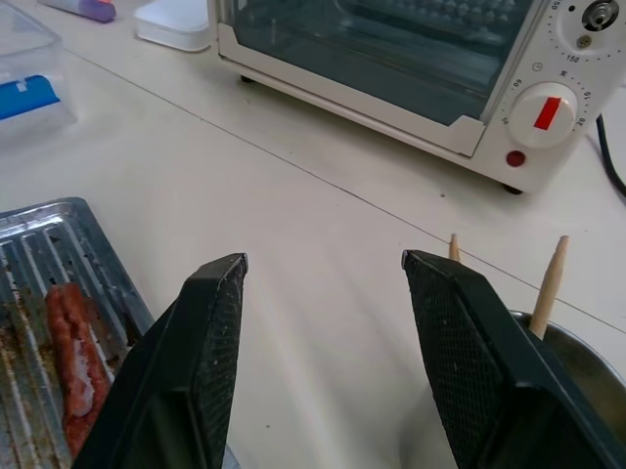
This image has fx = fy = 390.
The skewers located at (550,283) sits 14 centimetres from the camera.
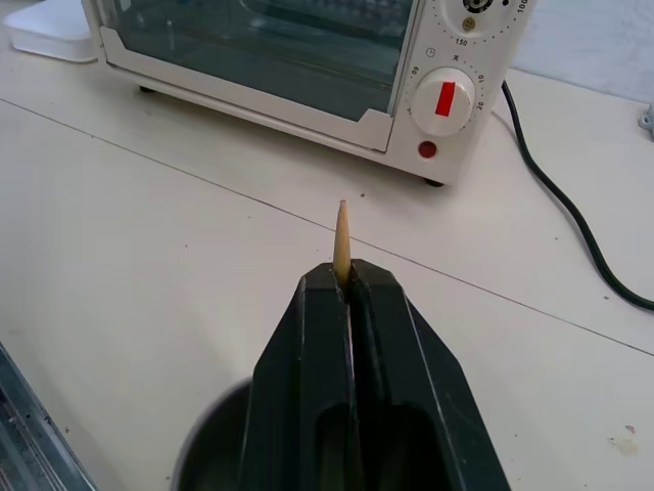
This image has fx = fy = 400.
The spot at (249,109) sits 32 centimetres from the camera.
